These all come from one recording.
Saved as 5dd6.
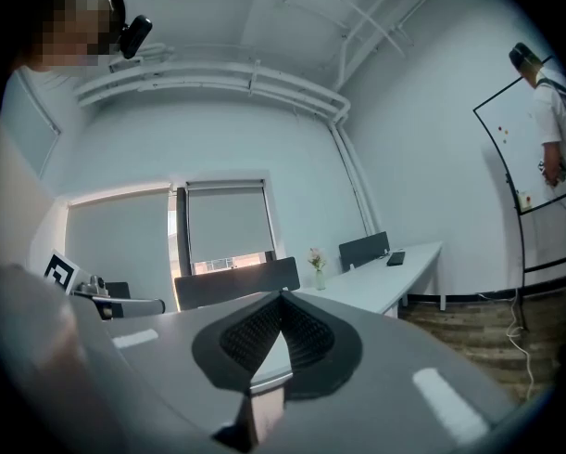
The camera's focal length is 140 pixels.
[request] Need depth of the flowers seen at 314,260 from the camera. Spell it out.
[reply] thirty-four inches
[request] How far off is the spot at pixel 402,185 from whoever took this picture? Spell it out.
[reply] fifty inches
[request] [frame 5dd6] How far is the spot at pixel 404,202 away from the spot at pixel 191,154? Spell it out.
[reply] eighty-seven inches
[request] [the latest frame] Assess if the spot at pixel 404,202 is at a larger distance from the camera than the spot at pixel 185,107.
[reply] yes
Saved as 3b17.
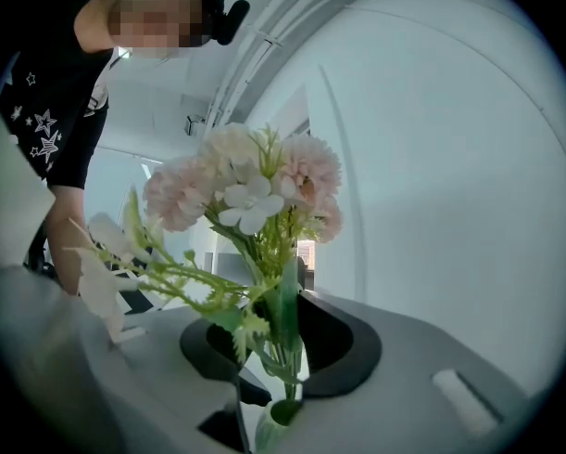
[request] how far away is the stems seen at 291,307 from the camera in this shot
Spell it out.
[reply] four inches
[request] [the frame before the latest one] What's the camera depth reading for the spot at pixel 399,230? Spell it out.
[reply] fifty-four inches
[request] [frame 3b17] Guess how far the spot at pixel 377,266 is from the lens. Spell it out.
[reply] eight inches
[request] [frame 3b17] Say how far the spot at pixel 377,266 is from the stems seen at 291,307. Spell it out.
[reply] eight inches
